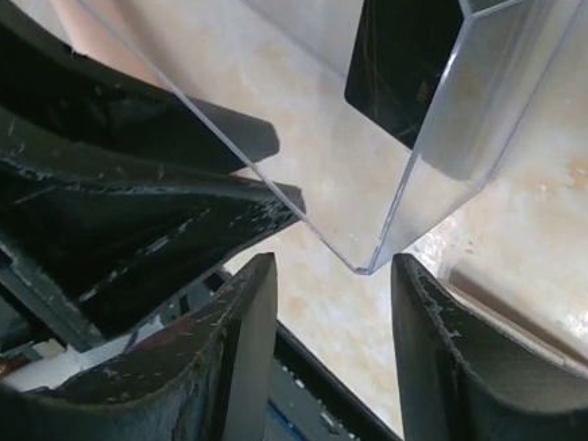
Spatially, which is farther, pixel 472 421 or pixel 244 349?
pixel 244 349

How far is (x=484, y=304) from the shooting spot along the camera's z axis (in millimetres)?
230

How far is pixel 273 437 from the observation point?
0.465 meters

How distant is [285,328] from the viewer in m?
0.389

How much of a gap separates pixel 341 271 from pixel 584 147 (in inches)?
6.09

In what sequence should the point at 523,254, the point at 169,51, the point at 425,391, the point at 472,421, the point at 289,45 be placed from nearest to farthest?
the point at 472,421, the point at 425,391, the point at 523,254, the point at 289,45, the point at 169,51

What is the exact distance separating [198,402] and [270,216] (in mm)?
134

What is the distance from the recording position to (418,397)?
10.1 cm

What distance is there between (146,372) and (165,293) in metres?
0.128

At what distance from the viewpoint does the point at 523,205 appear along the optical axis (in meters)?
0.194

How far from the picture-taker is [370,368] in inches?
12.67

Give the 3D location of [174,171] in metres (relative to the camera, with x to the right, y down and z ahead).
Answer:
(-0.037, -0.015, 0.185)

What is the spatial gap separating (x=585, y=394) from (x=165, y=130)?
0.177 m

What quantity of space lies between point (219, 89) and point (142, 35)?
76 millimetres

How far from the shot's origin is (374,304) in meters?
0.291

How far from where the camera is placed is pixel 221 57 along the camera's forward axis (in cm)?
29.9

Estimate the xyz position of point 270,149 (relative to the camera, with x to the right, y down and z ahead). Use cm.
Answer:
(-0.9, -2.8, 23.1)

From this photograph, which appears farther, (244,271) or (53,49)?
(53,49)

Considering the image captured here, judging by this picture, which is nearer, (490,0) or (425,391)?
(425,391)

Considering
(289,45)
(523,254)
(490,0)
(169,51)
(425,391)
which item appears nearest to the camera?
(425,391)

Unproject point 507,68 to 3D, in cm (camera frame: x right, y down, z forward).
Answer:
(6.6, -4.7, 17.3)

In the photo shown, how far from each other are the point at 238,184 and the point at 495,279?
0.105 metres

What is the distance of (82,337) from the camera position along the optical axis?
0.193 m
